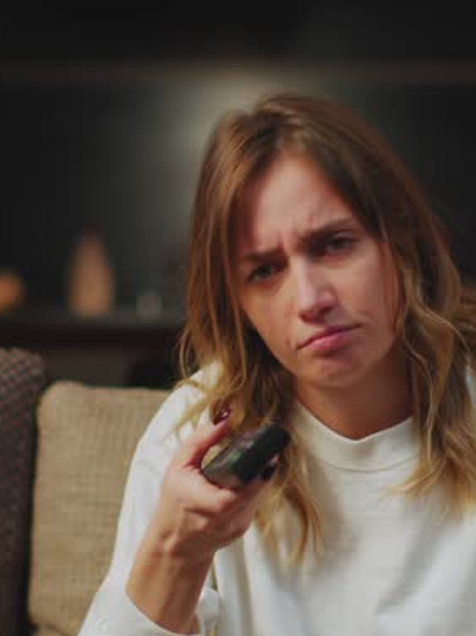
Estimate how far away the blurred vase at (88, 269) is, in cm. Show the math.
Endpoints: (90, 230), (90, 318)
Physical size ≈ 32.0 cm
Apparent size = 318 − 230 = 88 px
Focal length ≈ 1210 px
Depth = focal length × physical size / apparent size = 1210 × 32.0 / 88 = 440.0 cm
